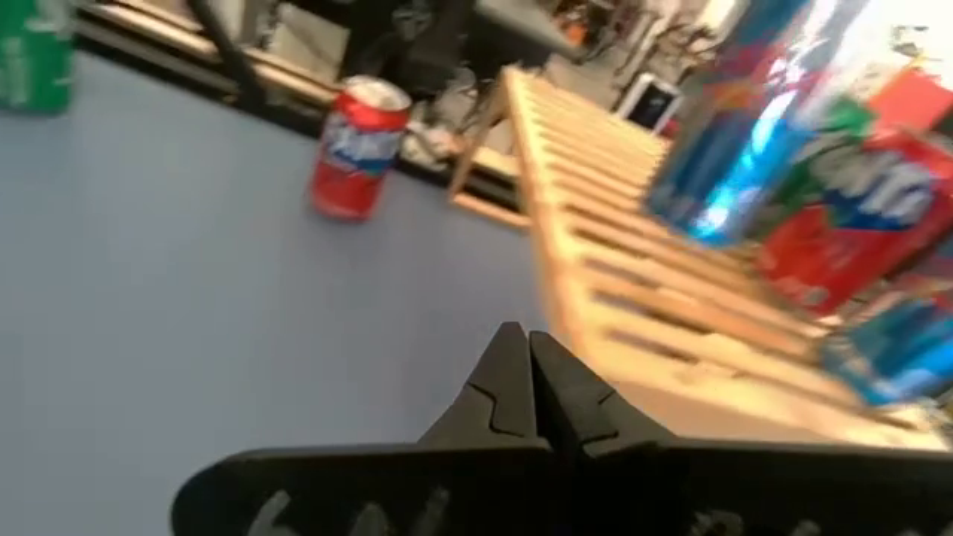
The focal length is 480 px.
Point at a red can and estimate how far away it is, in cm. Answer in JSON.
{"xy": [365, 125], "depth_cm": 40.1}
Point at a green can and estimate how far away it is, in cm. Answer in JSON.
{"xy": [51, 81], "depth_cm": 38.2}
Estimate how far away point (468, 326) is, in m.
0.437
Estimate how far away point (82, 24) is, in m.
0.493
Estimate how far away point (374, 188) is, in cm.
45.1
